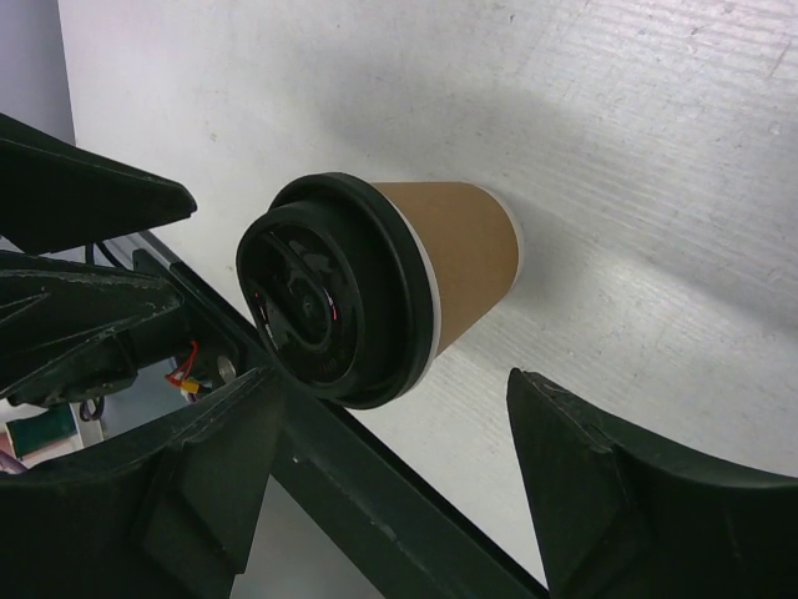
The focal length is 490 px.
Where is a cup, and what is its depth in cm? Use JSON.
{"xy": [364, 277], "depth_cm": 15.2}
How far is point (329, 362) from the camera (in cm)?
17.1
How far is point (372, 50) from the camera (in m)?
0.259
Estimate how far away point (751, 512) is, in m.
0.048
